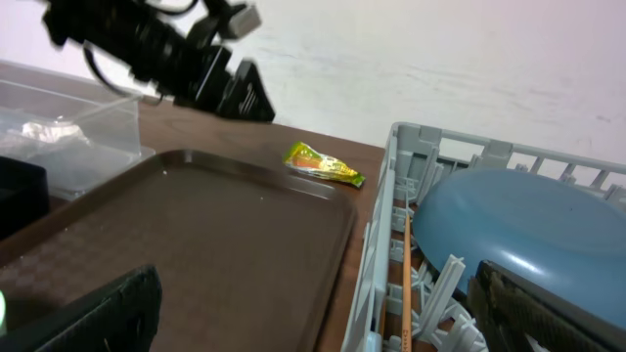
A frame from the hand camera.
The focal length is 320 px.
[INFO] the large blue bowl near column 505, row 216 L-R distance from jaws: 6.4 in right
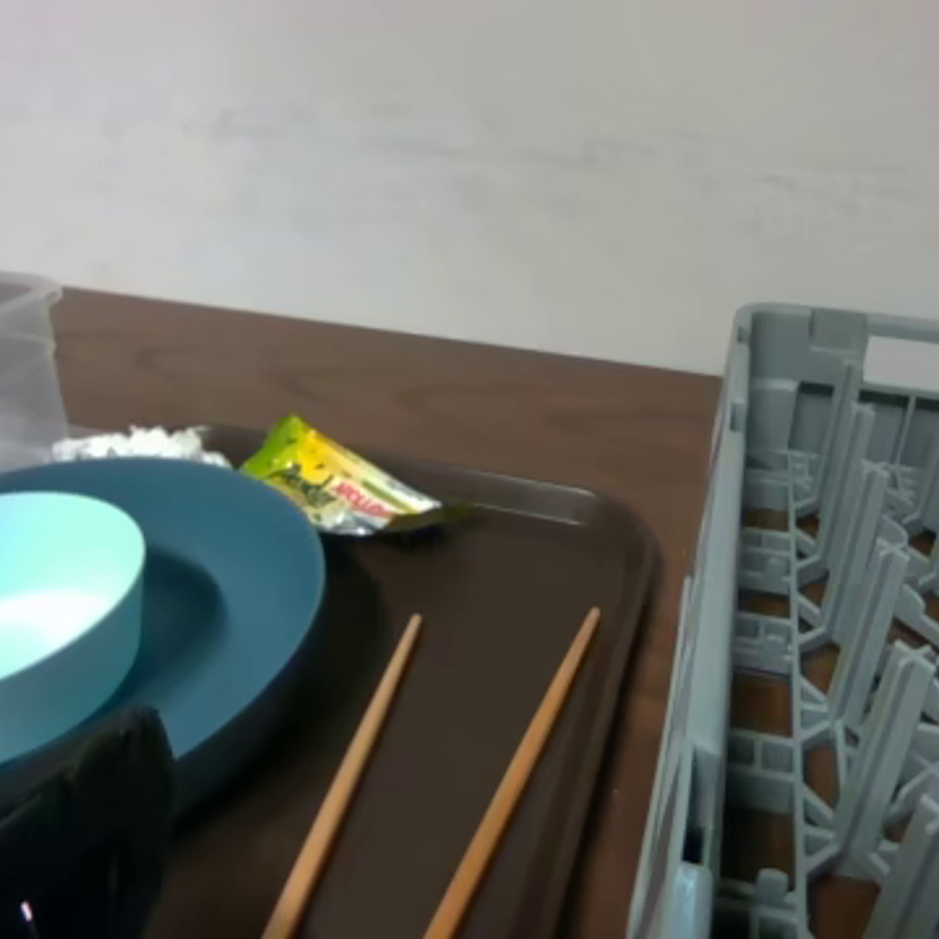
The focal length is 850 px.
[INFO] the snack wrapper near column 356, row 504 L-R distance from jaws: 4.3 in left
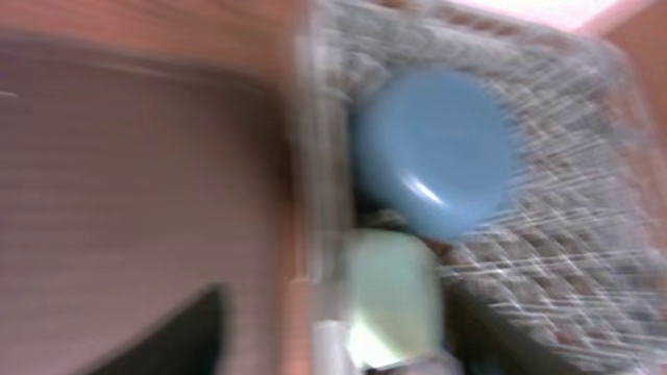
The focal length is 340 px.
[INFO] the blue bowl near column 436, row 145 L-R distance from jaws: 4.0 in right
